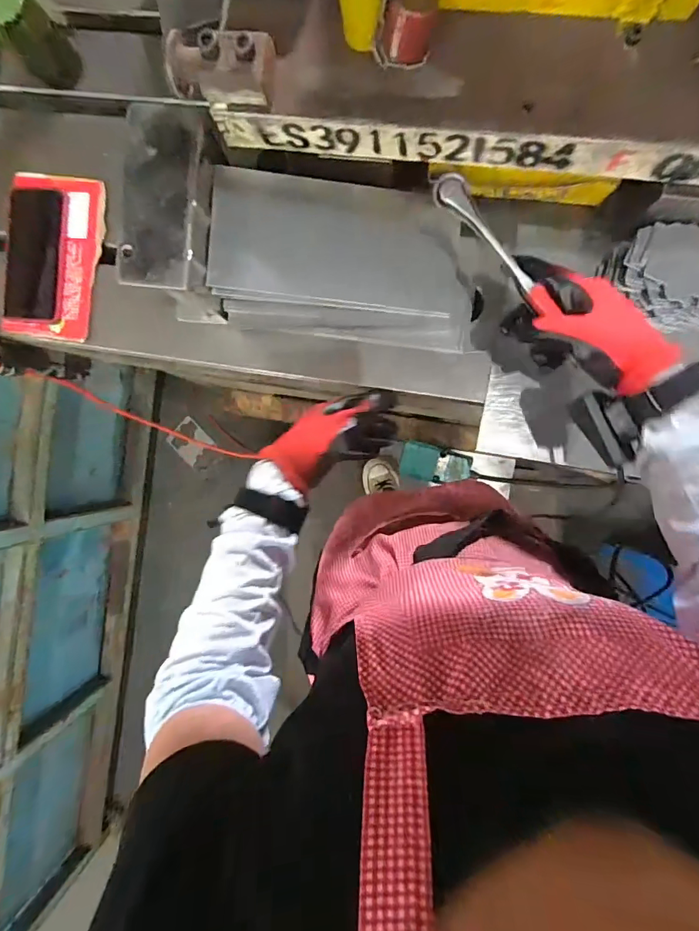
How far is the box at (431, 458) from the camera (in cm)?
125.6
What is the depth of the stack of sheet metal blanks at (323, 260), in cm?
49.4
